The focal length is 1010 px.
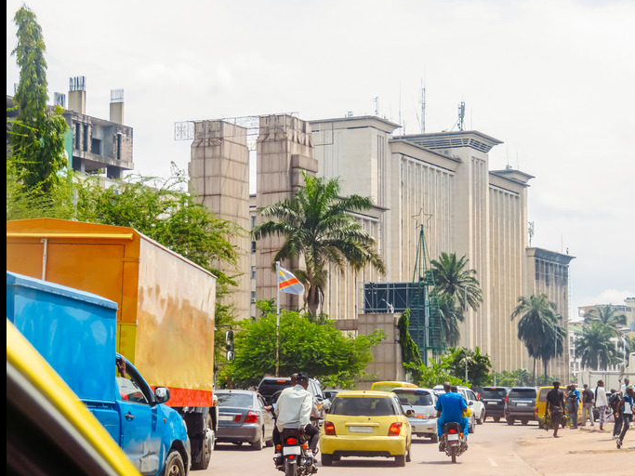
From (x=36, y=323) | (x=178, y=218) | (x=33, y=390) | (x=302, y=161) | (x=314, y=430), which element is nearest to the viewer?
(x=33, y=390)

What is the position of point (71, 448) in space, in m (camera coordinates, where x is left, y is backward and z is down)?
(0.24, -1.01, 0.21)

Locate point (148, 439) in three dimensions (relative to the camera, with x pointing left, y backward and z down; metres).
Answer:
(1.76, -10.51, 2.09)

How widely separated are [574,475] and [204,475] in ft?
22.9

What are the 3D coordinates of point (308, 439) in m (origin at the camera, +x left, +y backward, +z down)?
(0.15, -15.94, 3.18)

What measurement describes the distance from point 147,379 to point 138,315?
1.02 meters

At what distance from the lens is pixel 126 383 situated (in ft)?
36.0

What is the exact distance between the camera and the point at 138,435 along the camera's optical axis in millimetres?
10274

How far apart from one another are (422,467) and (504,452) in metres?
6.78

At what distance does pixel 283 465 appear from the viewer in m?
15.8

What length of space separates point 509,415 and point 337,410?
89.6 ft

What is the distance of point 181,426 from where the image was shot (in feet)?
38.8

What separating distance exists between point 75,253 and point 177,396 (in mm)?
3243

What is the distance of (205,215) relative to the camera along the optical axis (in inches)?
1326

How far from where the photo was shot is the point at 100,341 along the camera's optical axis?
31.7ft

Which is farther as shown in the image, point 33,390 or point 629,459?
point 629,459

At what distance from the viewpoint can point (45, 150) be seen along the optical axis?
84.7ft

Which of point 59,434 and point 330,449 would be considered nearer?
point 59,434

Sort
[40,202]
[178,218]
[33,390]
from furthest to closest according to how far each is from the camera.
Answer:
1. [178,218]
2. [40,202]
3. [33,390]

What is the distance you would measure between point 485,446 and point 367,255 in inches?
742

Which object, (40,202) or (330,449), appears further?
(40,202)

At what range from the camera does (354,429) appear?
2029cm

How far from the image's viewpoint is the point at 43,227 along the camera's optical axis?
13322 millimetres
